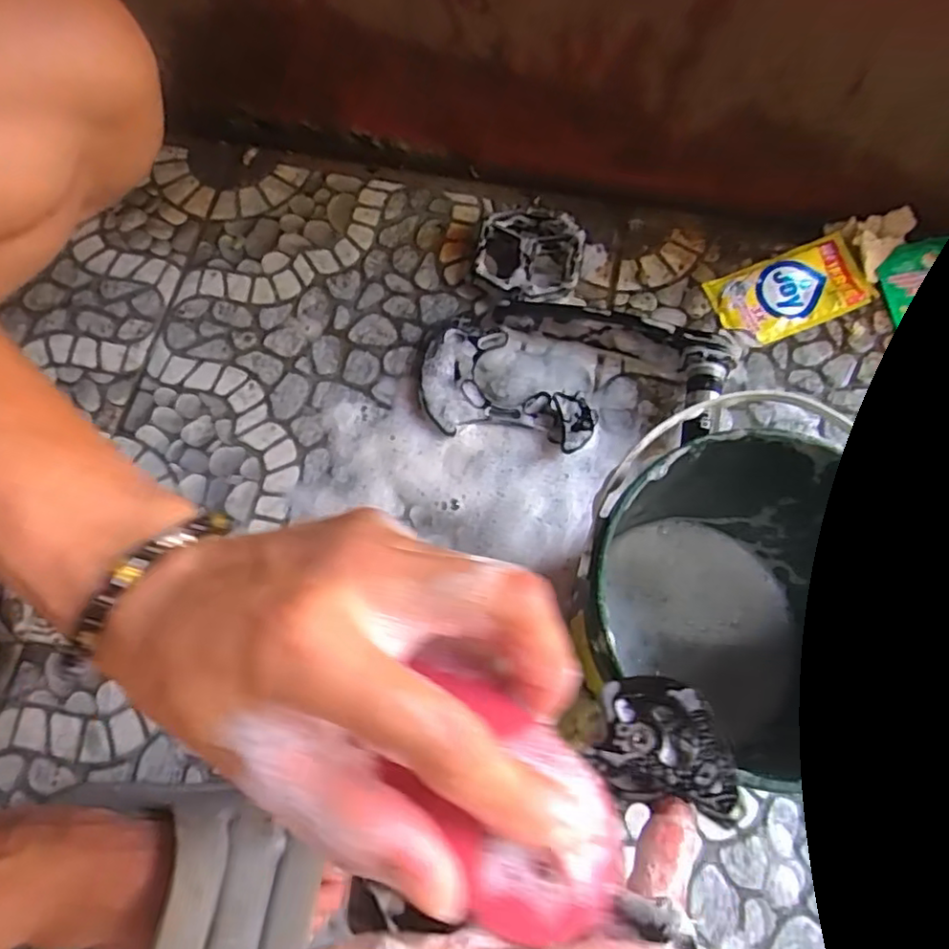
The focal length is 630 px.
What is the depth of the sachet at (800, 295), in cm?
58.1
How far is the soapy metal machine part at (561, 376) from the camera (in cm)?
54.2
